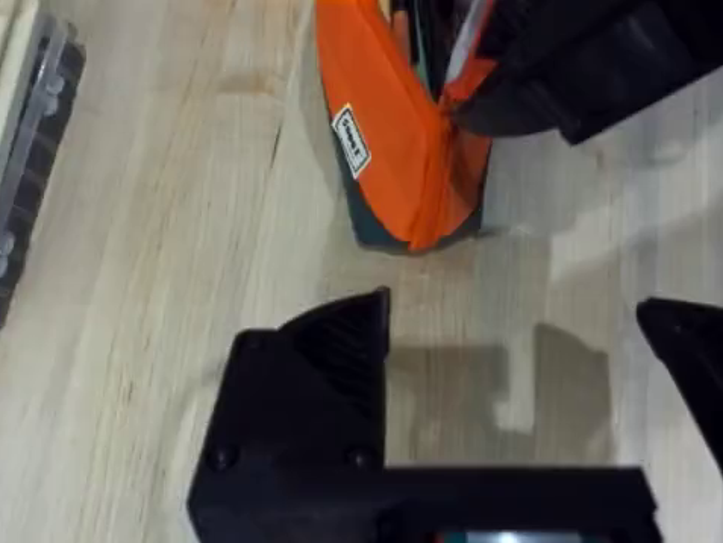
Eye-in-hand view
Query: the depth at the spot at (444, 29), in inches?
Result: 13.3 inches
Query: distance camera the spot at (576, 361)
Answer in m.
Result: 0.324 metres
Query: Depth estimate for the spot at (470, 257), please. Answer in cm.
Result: 34.3 centimetres
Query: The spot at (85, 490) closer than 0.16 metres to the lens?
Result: no
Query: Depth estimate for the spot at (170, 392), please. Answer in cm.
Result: 32.8 centimetres
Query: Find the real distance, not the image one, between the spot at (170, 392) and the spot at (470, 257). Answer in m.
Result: 0.197 metres
